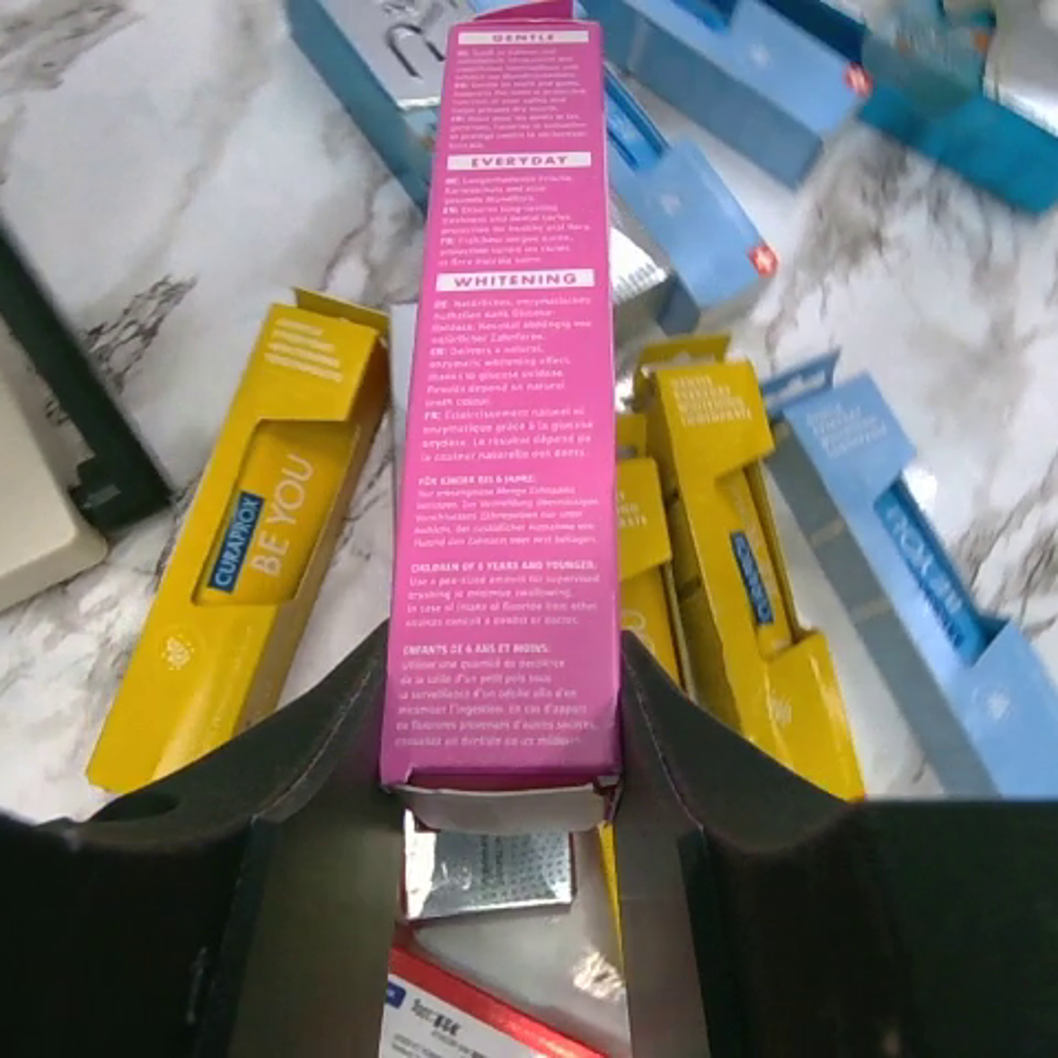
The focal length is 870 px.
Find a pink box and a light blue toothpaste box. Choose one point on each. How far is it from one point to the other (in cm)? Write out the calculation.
Pink box: at (499, 743), depth: about 11.1 cm
Light blue toothpaste box: at (378, 54), depth: about 30.2 cm
Difference in the image plane: about 20.5 cm
Depth difference = 30.2 - 11.1 = 19.1 cm
Distance = sqrt(difference in the image plane^2 + depth difference^2) = sqrt(20.5^2 + 19.1^2) = 28.0 cm
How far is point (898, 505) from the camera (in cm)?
30.7
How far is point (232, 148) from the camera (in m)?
0.331
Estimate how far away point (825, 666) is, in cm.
27.1
